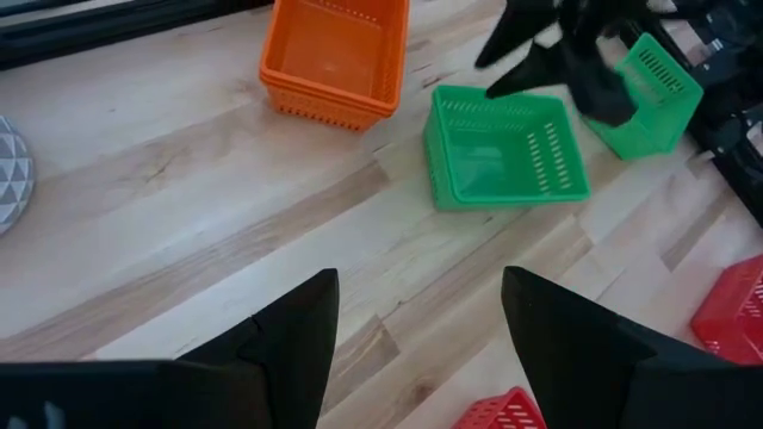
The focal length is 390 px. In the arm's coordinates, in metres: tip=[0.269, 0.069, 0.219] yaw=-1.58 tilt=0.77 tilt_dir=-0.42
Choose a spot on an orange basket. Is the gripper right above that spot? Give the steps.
Orange basket: at (335, 60)
Going straight down, the gripper lands at: (297, 331)
Gap right in the picture ≈ 0.016 m
Gap up in the picture ≈ 0.260 m
Picture right, in the arm's axes = (cos(yaw), sin(yaw)) = (cos(-1.58), sin(-1.58)) = (-0.009, -1.000)
Picture up, in the arm's axes = (-sin(yaw), cos(yaw)) = (1.000, -0.009)
Move = gap right * picture right + gap up * picture up = 0.016 * (-0.009, -1.000) + 0.260 * (1.000, -0.009) = (0.260, -0.018) m
Target = tip + move = (0.269, 0.069) + (0.260, -0.018) = (0.529, 0.051) m
Distance to move = sqrt(0.260^2 + (-0.018)^2) = 0.261 m
Lined up (within 0.02 m)? 0.261 >= 0.02, so no
